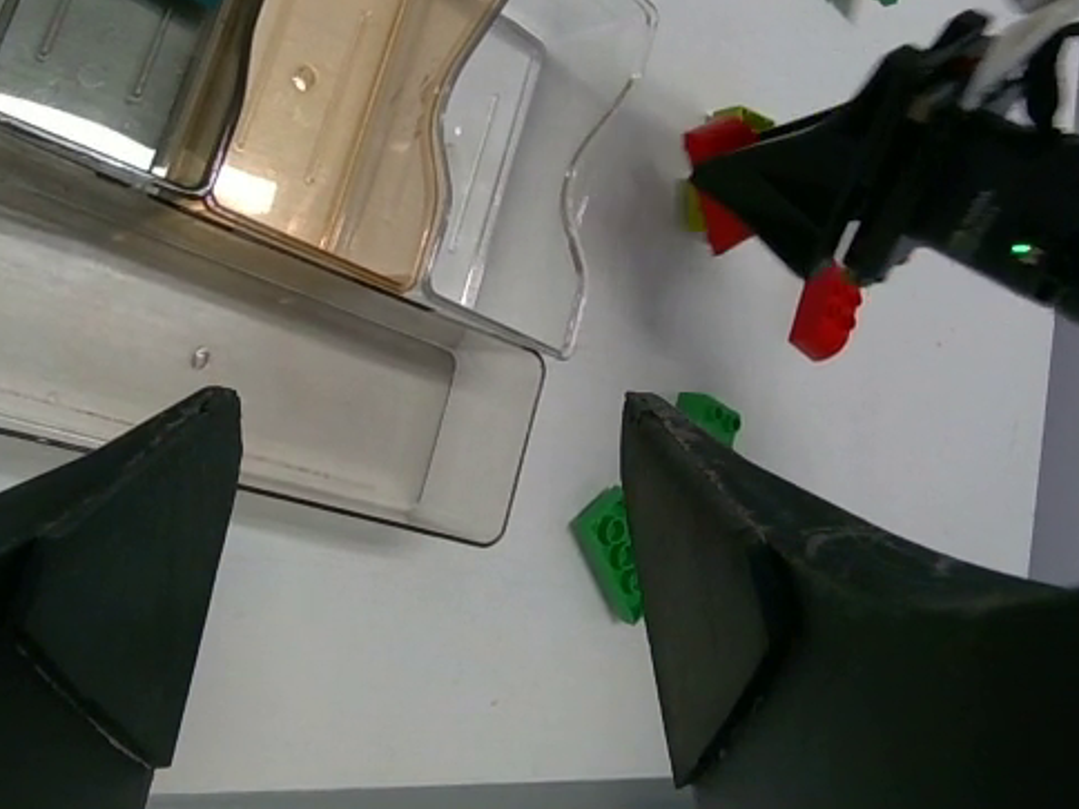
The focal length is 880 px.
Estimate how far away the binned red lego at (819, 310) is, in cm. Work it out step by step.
Actual span ≈ 3.7 cm
Endpoints: (798, 304), (855, 321)
Span in pixels = √((855 − 798)² + (321 − 304)²) = 59 px
Distance from the camera = focal length × actual span / span in pixels = 880 × 3.7 / 59 = 55.2 cm
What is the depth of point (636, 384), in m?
0.46
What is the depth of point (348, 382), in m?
0.36
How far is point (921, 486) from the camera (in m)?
0.62
